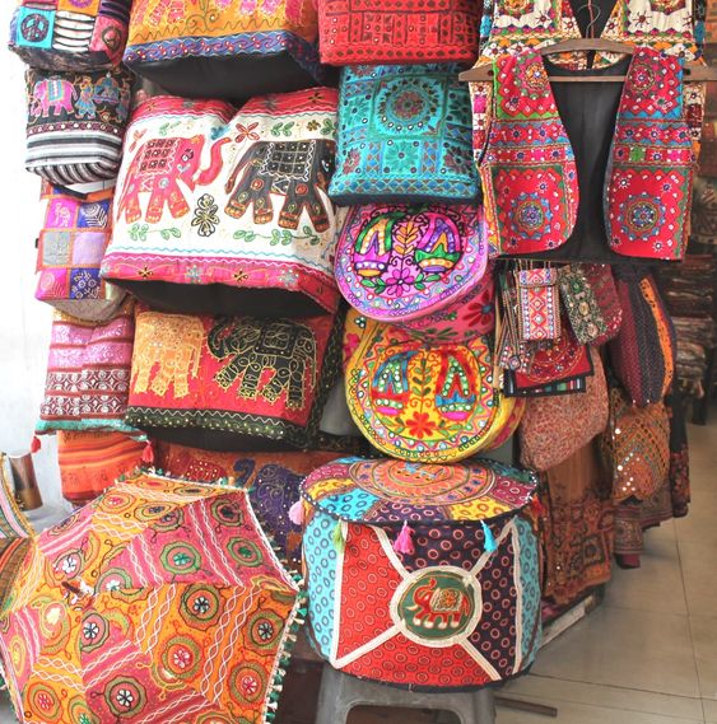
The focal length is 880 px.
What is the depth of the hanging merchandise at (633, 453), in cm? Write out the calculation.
Opposite edges: (618, 388), (617, 504)
Real span ~ 34.0 cm
Span in the image = sqrt((618 - 617)**2 + (504 - 388)**2) = 116 px
Depth = focal length * real span / span in the image = 880 * 34.0 / 116 = 257.9 cm
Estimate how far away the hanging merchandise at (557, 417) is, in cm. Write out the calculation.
Opposite edges: (597, 349), (526, 467)
Real span ~ 35.7 cm
Span in the image = sqrt((597 - 526)**2 + (467 - 349)**2) = 138 px
Depth = focal length * real span / span in the image = 880 * 35.7 / 138 = 227.7 cm
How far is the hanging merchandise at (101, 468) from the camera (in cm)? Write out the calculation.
Opposite edges: (57, 462), (143, 462)
Real span ~ 25.8 cm
Span in the image = 143 - 57 = 86 px
Depth = focal length * real span / span in the image = 880 * 25.8 / 86 = 264.0 cm
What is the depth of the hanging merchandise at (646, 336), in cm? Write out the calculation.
Opposite edges: (635, 267), (642, 407)
Real span ~ 39.0 cm
Span in the image = sqrt((642 - 635)**2 + (407 - 267)**2) = 140 px
Depth = focal length * real span / span in the image = 880 * 39.0 / 140 = 245.1 cm
